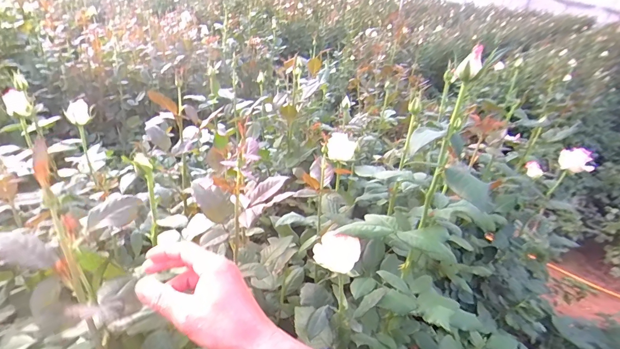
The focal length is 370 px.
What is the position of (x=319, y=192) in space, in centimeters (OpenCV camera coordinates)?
(1.7, 3.3, 66.3)

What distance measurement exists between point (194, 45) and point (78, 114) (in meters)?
1.465

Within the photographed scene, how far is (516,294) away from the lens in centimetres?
109.5

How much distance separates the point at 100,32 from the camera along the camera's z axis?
5.844 ft

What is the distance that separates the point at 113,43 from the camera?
5.989 feet

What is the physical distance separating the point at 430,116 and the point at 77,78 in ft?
4.575

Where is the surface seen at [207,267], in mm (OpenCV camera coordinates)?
(-96, 87, 341)

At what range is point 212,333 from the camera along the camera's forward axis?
0.315 meters

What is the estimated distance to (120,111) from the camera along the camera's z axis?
1558 mm

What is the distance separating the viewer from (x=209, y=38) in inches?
80.89

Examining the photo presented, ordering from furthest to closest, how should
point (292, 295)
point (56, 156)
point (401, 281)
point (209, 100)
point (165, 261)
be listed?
point (209, 100), point (56, 156), point (292, 295), point (401, 281), point (165, 261)

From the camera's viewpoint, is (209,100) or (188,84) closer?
(209,100)

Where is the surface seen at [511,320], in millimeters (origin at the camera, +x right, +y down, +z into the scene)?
(616, 446, 1116)

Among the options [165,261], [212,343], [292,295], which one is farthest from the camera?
[292,295]

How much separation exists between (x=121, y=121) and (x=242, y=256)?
1234mm

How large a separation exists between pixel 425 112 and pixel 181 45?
1392 millimetres

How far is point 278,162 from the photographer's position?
1121mm

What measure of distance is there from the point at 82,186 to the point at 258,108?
55.5 centimetres

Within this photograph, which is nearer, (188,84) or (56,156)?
(56,156)

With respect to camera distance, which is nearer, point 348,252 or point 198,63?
point 348,252

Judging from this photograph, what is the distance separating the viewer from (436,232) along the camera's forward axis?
0.625 m

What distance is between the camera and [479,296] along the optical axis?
1.126m

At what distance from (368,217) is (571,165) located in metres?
0.702
